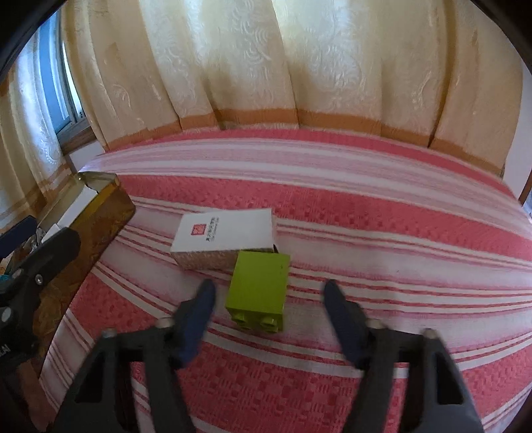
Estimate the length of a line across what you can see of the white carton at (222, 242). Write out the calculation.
True size ~ 4.5 cm
Edges: (221, 210), (223, 268)
Size in the image = sqrt((223 - 221)**2 + (268 - 210)**2) = 58 px
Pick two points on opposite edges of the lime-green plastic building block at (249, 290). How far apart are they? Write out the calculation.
True size ~ 3.1 cm
Edges: (229, 288), (285, 294)
Size in the image = sqrt((285 - 229)**2 + (294 - 288)**2) = 56 px
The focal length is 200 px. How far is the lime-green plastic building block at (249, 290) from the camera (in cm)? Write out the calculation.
Depth = focal length * true size / size in the image = 200 * 3.1 / 56 = 11.1 cm
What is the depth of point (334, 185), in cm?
21.2
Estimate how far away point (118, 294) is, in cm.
13.9
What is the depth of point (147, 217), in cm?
20.5
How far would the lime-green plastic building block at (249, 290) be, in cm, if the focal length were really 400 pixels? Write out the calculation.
Depth = focal length * true size / size in the image = 400 * 3.1 / 56 = 22.1 cm
